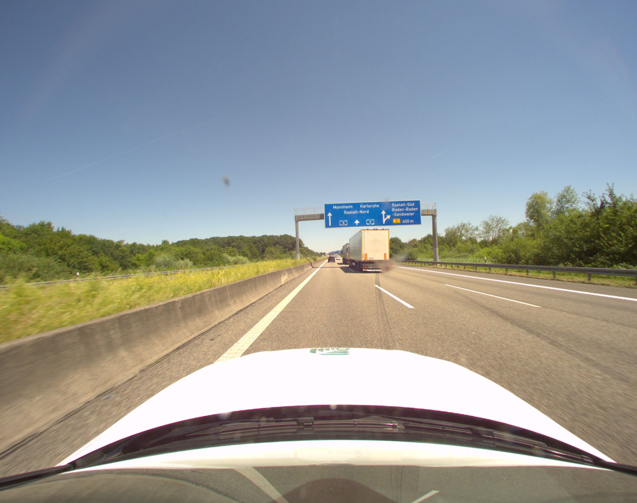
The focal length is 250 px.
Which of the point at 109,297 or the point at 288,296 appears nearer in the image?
the point at 109,297

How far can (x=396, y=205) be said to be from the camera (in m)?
34.3

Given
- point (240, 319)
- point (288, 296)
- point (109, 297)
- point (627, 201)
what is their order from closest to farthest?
point (109, 297)
point (240, 319)
point (288, 296)
point (627, 201)

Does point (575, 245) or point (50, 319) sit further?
point (575, 245)

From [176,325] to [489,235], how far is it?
62.4m

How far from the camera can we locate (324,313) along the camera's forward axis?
6644 mm

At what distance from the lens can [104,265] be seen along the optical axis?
174 ft

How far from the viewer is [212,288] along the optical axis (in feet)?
20.1

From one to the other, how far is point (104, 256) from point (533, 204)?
3413 inches

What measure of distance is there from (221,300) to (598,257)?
72.1 ft

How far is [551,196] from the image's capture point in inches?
1744

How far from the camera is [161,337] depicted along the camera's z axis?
3995 mm

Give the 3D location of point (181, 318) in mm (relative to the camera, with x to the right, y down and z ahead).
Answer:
(-2511, 1213, 4643)

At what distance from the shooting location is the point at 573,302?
24.6 ft

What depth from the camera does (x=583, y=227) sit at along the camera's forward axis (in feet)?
56.9

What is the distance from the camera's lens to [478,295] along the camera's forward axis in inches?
364

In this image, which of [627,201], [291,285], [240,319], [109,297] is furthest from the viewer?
[627,201]

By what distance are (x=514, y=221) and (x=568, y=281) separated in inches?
2026

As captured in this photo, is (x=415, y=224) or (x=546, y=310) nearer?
(x=546, y=310)

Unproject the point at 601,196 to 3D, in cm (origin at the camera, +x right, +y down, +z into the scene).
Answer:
(1877, -361, 1585)

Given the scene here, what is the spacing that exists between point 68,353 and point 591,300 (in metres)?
12.7

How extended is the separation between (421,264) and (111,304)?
3762 cm

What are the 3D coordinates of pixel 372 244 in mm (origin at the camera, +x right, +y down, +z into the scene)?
(4757, -637, 21416)
